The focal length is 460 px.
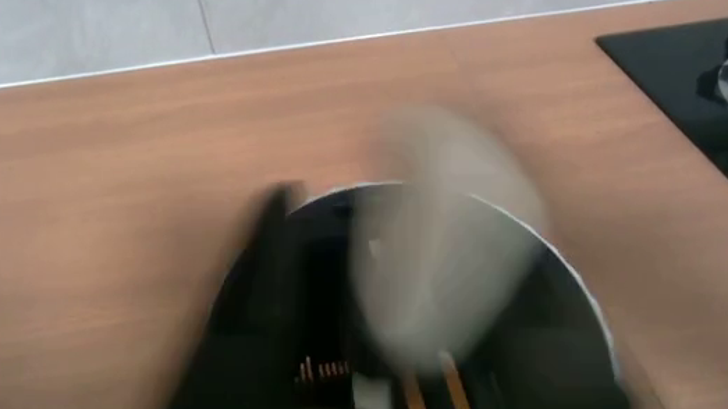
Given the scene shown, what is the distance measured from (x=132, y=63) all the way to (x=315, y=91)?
0.244 meters

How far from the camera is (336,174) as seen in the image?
468 mm

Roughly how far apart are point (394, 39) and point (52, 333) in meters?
0.521

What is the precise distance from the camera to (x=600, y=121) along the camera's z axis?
560mm

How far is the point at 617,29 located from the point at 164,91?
629 millimetres

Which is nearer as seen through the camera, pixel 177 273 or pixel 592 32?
pixel 177 273

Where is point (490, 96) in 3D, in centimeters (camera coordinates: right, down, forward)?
(15.7, -13.5, 57.4)

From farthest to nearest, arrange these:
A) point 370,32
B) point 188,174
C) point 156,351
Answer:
point 370,32, point 188,174, point 156,351

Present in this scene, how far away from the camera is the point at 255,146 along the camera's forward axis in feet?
1.591

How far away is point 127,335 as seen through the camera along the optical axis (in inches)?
13.50

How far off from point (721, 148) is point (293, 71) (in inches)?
20.27

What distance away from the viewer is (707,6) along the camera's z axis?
0.716 meters

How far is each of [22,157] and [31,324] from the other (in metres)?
0.204

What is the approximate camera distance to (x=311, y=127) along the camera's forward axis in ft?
1.675

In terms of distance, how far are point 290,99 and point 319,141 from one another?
0.081 meters

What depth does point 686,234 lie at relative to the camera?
46.2cm

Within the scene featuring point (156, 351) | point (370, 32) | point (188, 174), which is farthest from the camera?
point (370, 32)

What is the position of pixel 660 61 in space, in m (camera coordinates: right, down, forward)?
(0.396, -0.191, 0.624)

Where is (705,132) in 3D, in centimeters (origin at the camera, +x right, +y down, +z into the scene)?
(40.1, -8.4, 55.0)

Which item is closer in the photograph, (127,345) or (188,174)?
(127,345)

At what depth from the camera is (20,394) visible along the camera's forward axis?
308 millimetres

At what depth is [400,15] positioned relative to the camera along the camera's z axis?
61.8 cm

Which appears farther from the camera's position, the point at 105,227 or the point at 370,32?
the point at 370,32
